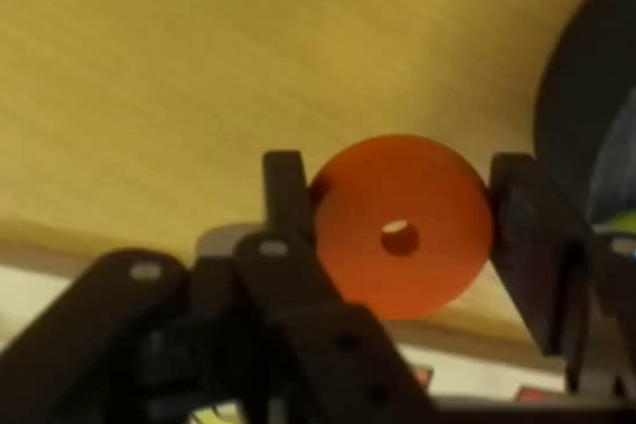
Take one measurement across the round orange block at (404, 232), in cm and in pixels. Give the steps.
True span ≈ 3.5 cm
Opposite edges: (394, 135), (413, 319)
Span in pixels = sqrt((413 - 394)^2 + (319 - 135)^2) = 185 px
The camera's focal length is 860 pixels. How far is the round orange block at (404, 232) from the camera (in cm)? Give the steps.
Distance = focal length * true span / span in pixels = 860 * 3.5 / 185 = 16.3 cm
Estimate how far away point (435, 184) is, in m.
0.156
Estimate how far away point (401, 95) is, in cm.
22.5
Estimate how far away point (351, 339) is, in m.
0.098
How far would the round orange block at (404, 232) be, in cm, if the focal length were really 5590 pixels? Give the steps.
Distance = focal length * true span / span in pixels = 5590 * 3.5 / 185 = 105.8 cm
